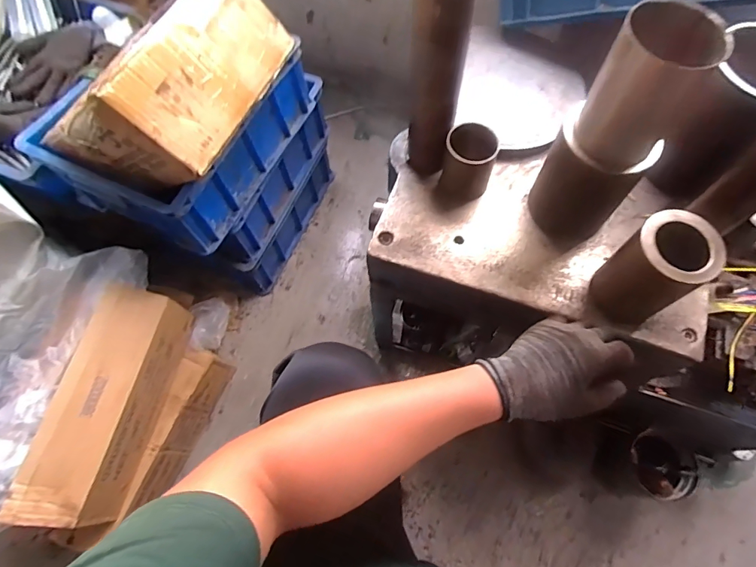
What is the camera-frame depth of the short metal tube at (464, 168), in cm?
60.2
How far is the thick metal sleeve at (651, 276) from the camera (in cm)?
52.2
